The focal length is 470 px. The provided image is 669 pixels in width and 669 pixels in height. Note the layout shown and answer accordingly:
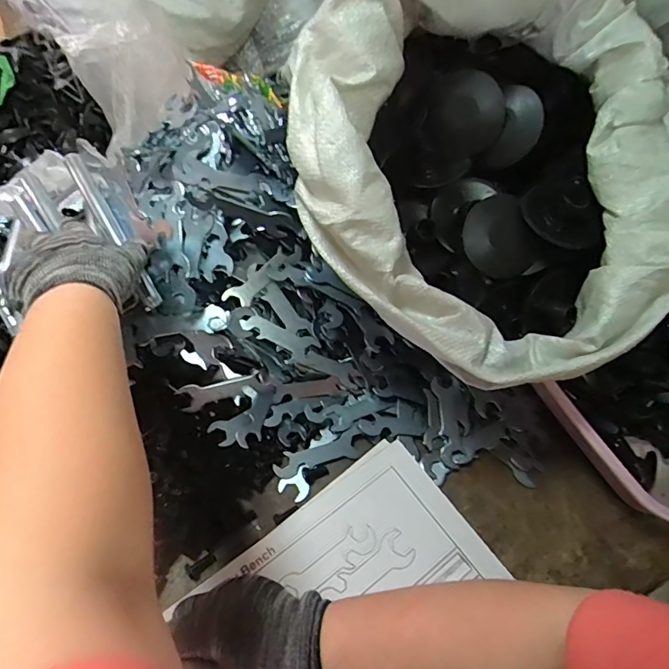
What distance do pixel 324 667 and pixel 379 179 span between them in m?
0.356

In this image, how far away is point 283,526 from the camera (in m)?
0.427

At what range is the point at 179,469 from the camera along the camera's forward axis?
434mm

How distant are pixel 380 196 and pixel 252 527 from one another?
31.9cm

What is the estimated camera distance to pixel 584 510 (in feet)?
1.486

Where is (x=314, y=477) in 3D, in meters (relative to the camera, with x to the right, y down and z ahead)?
(-0.020, 0.143, 0.467)

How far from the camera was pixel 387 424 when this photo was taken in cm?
48.9

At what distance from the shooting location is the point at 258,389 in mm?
482

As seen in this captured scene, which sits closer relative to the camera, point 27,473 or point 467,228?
point 27,473

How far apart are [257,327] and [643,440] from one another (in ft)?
1.361

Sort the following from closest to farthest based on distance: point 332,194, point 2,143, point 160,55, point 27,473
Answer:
point 27,473, point 332,194, point 160,55, point 2,143

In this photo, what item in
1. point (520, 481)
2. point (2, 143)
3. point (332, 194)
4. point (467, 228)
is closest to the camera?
point (332, 194)

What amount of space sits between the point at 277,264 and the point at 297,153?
0.132m

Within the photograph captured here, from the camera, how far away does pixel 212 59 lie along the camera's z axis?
2.355ft

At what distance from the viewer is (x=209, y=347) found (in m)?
0.454

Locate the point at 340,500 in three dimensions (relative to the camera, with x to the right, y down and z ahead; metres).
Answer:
(0.005, 0.156, 0.438)

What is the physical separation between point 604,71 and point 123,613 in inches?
19.54

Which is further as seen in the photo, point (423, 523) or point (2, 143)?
point (2, 143)

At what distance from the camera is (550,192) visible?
40.1 centimetres

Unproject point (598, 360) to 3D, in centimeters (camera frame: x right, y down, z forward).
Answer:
(20.3, 2.0, 35.9)

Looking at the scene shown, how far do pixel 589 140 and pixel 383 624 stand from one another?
40.9 cm

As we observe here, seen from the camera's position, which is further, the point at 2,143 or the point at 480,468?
the point at 2,143

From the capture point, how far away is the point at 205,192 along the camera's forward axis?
411 millimetres
